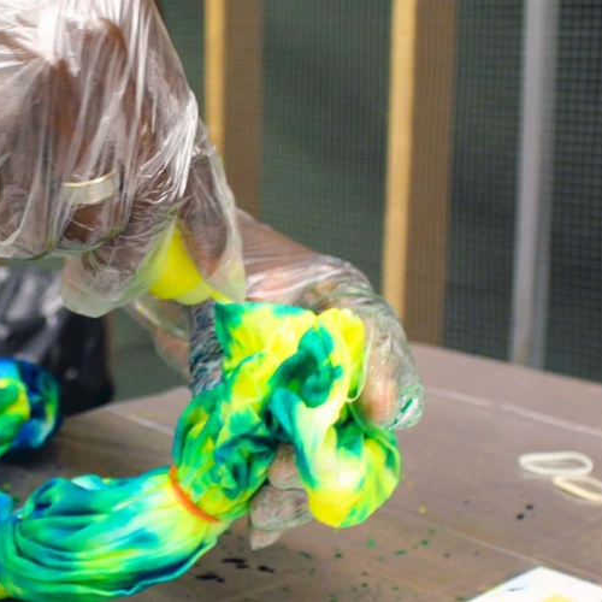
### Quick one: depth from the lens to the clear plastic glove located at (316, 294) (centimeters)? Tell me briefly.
Somewhere near 73.1 centimetres.

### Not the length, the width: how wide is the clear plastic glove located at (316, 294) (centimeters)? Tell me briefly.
Somewhere near 14.4 centimetres.

